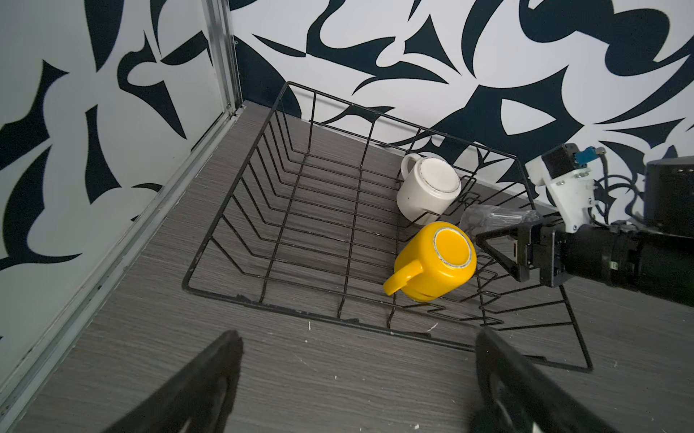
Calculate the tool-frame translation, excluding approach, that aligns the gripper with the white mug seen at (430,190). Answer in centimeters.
right by 11.8 centimeters, then down by 5.6 centimeters
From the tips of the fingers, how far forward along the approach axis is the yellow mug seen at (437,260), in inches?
6.4 inches
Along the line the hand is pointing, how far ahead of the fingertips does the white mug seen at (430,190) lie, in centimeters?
28.1 centimeters
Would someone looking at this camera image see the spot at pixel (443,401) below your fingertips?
yes
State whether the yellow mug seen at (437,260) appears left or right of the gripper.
right
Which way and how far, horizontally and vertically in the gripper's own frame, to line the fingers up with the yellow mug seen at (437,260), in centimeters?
right by 9.7 centimeters, then down by 8.9 centimeters
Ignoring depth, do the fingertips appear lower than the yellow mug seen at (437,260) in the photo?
yes
